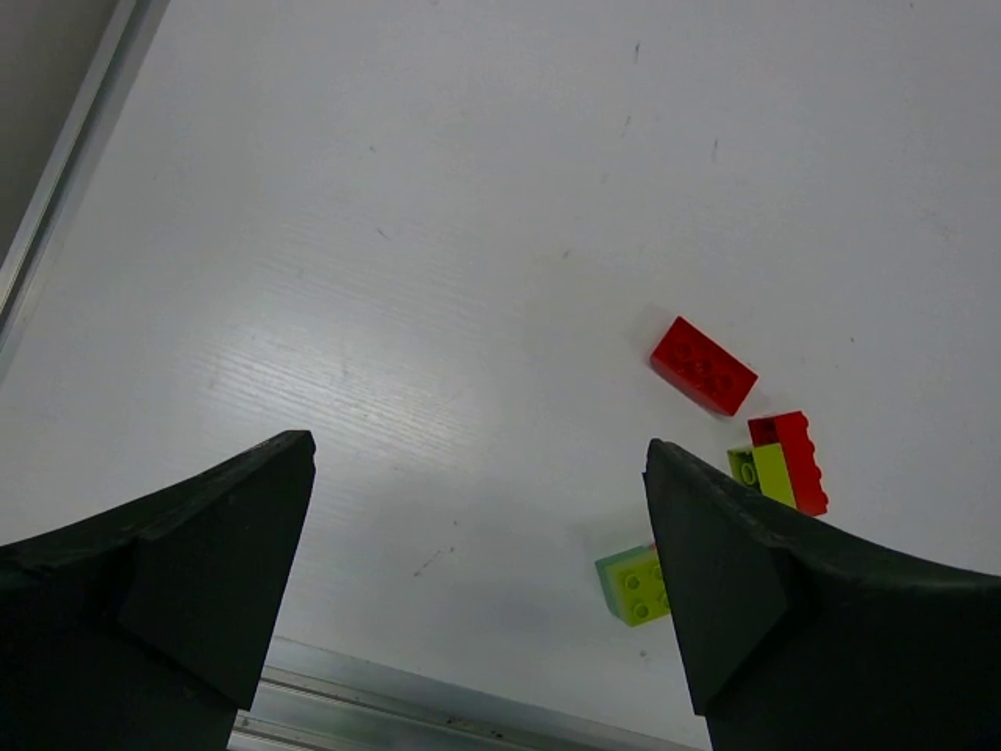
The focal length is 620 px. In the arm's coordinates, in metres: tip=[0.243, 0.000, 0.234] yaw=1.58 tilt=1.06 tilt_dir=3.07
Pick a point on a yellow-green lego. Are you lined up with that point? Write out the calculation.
Yellow-green lego: at (631, 574)
Spot straight below the gripper: (433, 471)
Gap right in the image ≈ 0.106 m
Gap up in the image ≈ -0.055 m
Image right, in the arm's axes = (cos(yaw), sin(yaw)) = (cos(1.58), sin(1.58)) = (-0.009, 1.000)
Image up, in the arm's axes = (-sin(yaw), cos(yaw)) = (-1.000, -0.009)
Move = gap right × image right + gap up × image up = 0.106 × (-0.009, 1.000) + (-0.055) × (-1.000, -0.009) = (0.054, 0.106) m
Goal = tip + move = (0.243, 0.000) + (0.054, 0.106) = (0.297, 0.106) m
Distance to move = √(0.054² + 0.106²) = 0.119 m
Lined up (within 0.02 m)? 0.119 ≥ 0.02, so no
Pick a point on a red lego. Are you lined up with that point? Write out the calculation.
Red lego: at (690, 360)
Spot straight below the gripper: (433, 471)
Gap right in the image ≈ 0.154 m
Gap up in the image ≈ 0.070 m
Image right, in the arm's axes = (cos(yaw), sin(yaw)) = (cos(1.58), sin(1.58)) = (-0.009, 1.000)
Image up, in the arm's axes = (-sin(yaw), cos(yaw)) = (-1.000, -0.009)
Move = gap right × image right + gap up × image up = 0.154 × (-0.009, 1.000) + 0.070 × (-1.000, -0.009) = (-0.071, 0.153) m
Goal = tip + move = (0.243, 0.000) + (-0.071, 0.153) = (0.172, 0.153) m
Distance to move = √((-0.071)² + 0.153²) = 0.169 m
Lined up (within 0.02 m)? 0.169 ≥ 0.02, so no
